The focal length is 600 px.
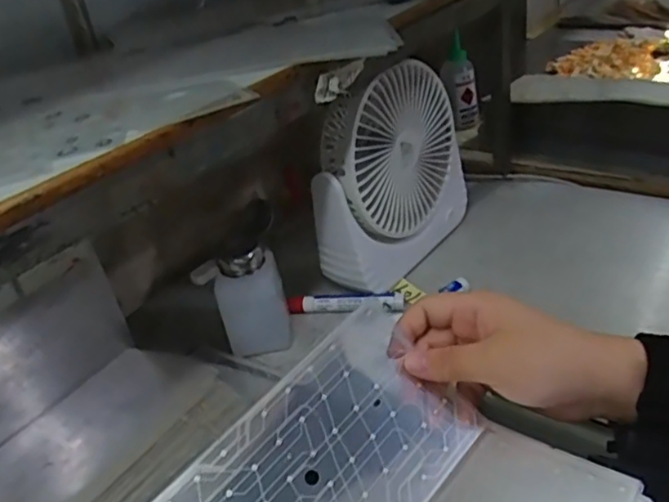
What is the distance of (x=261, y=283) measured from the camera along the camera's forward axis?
535mm

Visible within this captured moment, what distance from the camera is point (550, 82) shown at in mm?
902

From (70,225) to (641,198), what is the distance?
619 mm

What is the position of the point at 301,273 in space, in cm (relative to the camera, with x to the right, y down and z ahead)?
(-3.8, 2.7, 71.5)

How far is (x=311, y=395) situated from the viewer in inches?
14.50

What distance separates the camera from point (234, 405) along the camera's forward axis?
480 mm

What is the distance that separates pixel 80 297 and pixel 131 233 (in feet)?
0.629

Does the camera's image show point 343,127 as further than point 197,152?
Yes

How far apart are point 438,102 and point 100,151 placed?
393 mm

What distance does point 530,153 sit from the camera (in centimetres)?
81.4

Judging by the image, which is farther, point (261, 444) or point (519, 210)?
point (519, 210)

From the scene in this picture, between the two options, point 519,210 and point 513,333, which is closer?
point 513,333

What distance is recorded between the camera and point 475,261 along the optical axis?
612 millimetres

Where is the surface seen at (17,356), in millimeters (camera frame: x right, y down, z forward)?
(-246, 82, 484)

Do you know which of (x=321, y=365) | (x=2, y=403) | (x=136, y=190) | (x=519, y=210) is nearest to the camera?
(x=136, y=190)

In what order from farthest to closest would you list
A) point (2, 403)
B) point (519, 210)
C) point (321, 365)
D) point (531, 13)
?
point (531, 13)
point (519, 210)
point (2, 403)
point (321, 365)

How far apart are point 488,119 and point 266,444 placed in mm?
585

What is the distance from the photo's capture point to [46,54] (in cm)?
55.7

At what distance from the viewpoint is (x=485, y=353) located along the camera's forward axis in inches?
14.21

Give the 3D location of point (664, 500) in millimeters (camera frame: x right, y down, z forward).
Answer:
(193, 146, 340)

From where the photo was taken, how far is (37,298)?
49.0cm

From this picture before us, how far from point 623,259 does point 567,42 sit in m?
1.124

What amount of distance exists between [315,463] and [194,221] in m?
0.465
